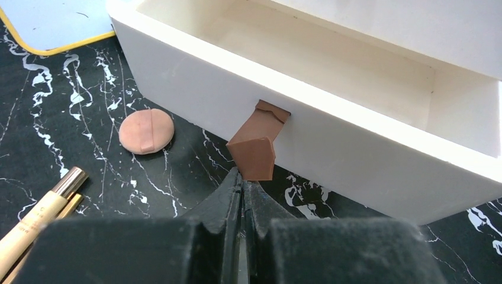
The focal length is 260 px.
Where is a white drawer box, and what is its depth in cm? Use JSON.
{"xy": [389, 136], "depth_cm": 12.8}
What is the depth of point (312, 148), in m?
0.162
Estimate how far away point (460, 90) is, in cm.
22.0
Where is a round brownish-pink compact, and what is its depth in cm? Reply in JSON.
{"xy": [147, 127], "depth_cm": 28.2}
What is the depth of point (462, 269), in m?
0.241
